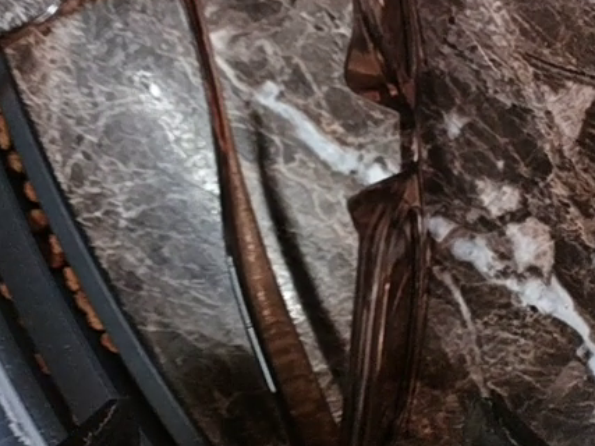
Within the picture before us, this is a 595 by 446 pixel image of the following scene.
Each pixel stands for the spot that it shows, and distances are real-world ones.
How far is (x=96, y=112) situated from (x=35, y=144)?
26mm

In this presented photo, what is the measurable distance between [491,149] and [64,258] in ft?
0.403

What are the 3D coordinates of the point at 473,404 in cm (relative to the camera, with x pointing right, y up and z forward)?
(4.2, -4.5, 10.6)

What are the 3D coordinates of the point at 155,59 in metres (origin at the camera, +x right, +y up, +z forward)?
(-0.040, 0.045, 0.123)

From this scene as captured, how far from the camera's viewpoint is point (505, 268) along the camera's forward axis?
104 mm

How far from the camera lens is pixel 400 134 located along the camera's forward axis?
10.9 centimetres

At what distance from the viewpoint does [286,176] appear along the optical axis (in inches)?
4.54

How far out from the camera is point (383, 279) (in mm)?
108

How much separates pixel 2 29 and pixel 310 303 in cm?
14.0

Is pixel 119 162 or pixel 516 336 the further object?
pixel 119 162

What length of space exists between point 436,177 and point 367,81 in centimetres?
2.8

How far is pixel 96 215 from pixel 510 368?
0.117 m

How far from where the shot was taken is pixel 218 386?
121mm

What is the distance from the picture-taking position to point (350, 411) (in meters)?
0.110

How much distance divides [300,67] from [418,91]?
30 millimetres

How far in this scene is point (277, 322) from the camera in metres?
0.116

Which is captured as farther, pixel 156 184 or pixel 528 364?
pixel 156 184

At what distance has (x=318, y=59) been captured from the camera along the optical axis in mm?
113

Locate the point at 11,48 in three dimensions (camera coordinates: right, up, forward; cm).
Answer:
(-9.9, 5.8, 13.6)

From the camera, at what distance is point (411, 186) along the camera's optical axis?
0.108m

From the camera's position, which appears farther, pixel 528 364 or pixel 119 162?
pixel 119 162
